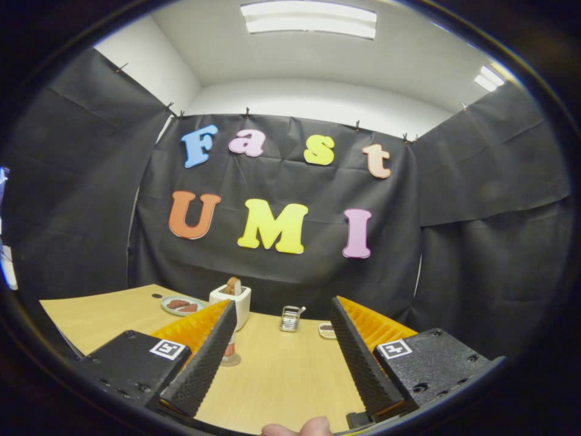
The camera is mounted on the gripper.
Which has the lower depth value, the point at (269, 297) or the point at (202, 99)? The point at (269, 297)
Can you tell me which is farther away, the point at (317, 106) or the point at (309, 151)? The point at (317, 106)
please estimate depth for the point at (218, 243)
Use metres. 1.03 m
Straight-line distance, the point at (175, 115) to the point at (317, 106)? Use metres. 1.26 m
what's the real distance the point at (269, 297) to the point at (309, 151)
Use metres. 1.01 m
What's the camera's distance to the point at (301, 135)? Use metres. 1.23 m
